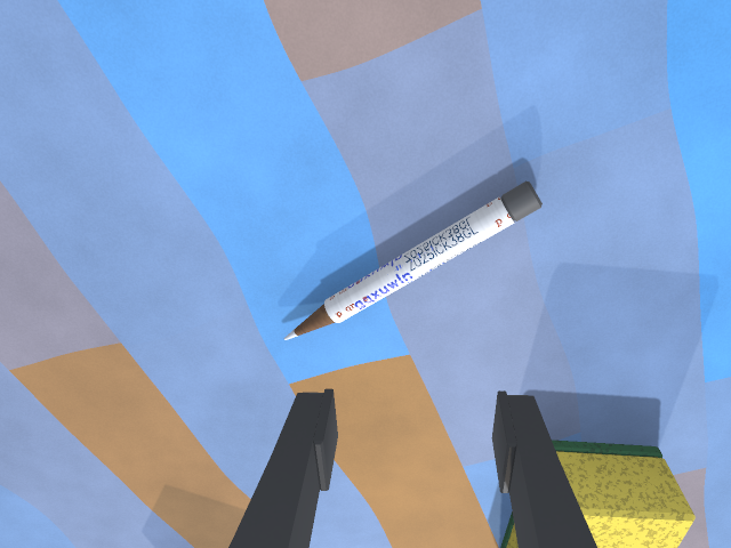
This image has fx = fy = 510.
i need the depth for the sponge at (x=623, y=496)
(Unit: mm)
Roughly 216 millimetres.
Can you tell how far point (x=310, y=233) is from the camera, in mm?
195 millimetres from the camera.
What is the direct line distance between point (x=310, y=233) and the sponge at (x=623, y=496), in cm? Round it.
approx 18 centimetres
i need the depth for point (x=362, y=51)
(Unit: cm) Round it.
Close to 16 centimetres.
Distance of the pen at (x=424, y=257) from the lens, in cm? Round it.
It's about 19 centimetres away.
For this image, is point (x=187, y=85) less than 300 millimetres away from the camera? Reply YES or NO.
YES
